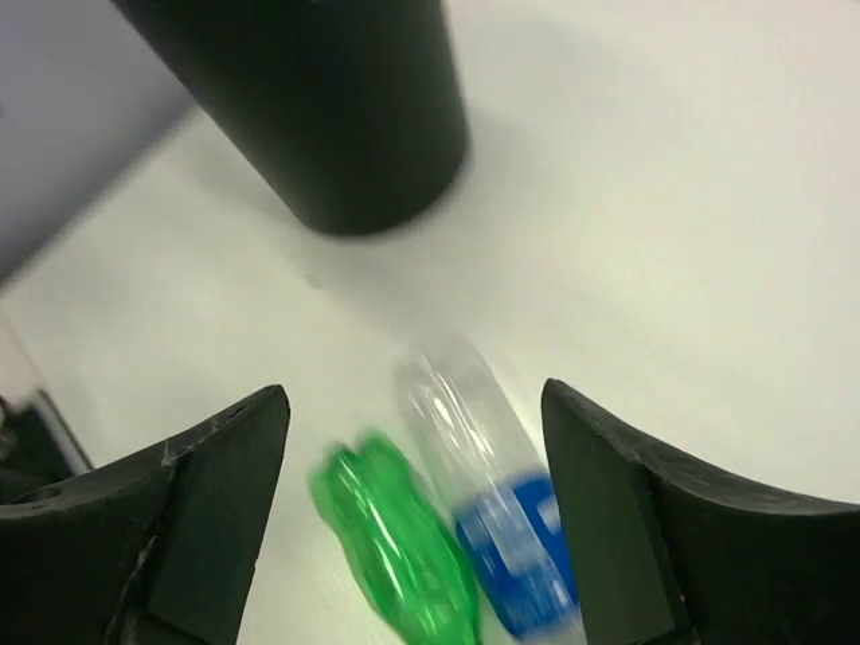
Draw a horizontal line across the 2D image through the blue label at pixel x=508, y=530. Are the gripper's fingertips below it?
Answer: No.
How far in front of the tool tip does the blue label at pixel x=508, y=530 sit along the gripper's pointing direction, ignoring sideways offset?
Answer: Moving straight along its axis, the tool tip reaches the level of the blue label at pixel x=508, y=530 after 1.1 cm.
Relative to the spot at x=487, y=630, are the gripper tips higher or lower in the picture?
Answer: The gripper tips are higher in the picture.
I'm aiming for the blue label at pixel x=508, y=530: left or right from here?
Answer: Horizontally, the blue label at pixel x=508, y=530 is offset from the gripper to the right.
